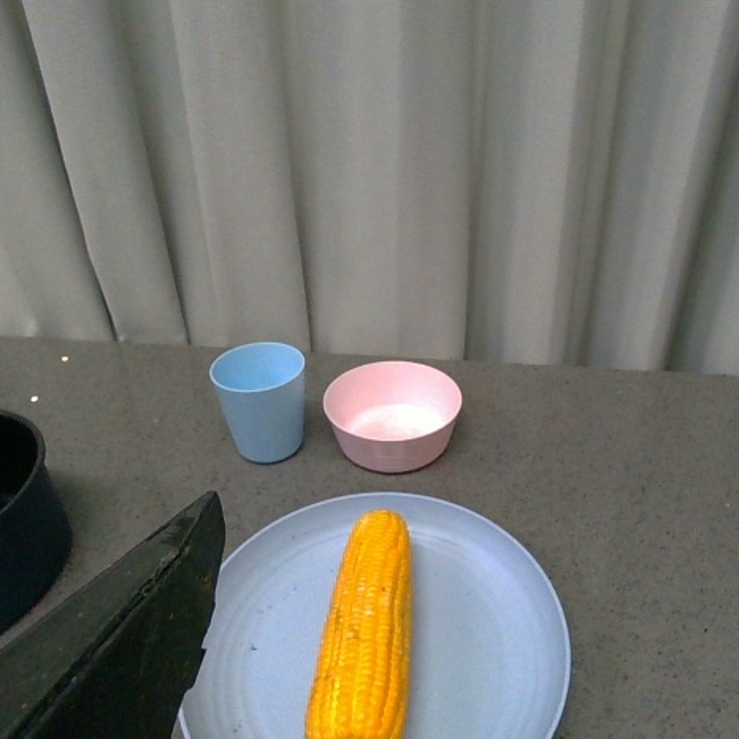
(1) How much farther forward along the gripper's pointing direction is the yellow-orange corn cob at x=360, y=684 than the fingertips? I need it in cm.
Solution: 11.8 centimetres
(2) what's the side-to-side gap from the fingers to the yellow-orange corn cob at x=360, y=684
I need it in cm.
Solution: left by 3.8 centimetres
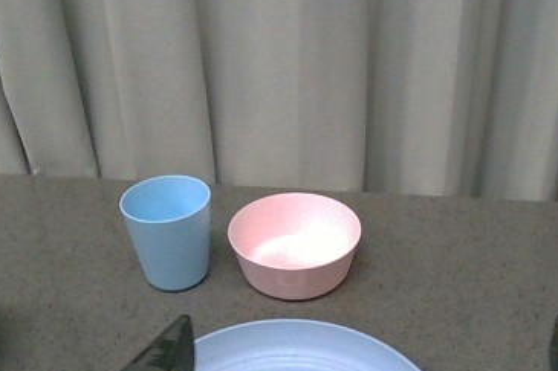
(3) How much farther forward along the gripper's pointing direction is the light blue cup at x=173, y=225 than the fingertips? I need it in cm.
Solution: 34.7 centimetres
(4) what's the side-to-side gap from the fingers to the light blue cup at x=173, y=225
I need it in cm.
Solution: left by 12.3 centimetres
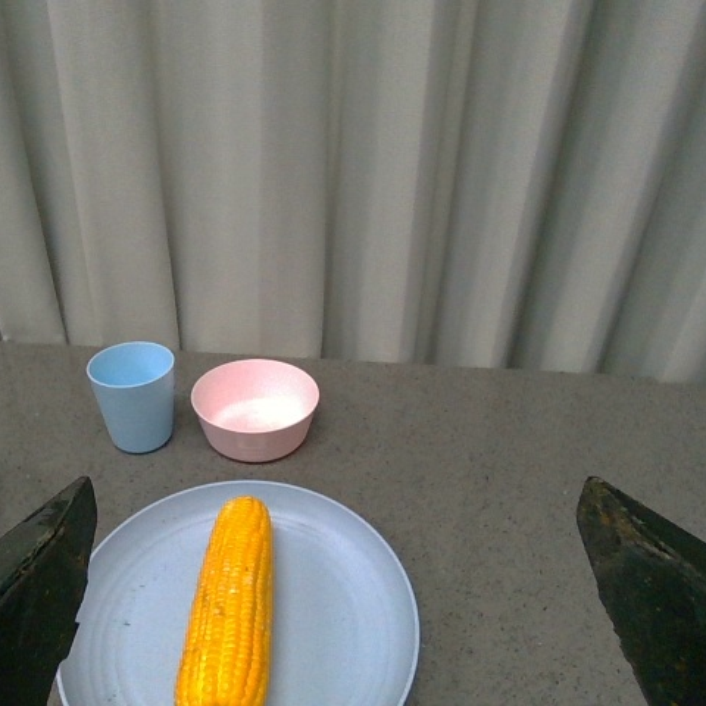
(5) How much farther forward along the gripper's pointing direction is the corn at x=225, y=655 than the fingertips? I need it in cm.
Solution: 11.9 centimetres
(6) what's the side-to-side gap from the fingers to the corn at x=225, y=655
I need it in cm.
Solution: left by 3.6 centimetres
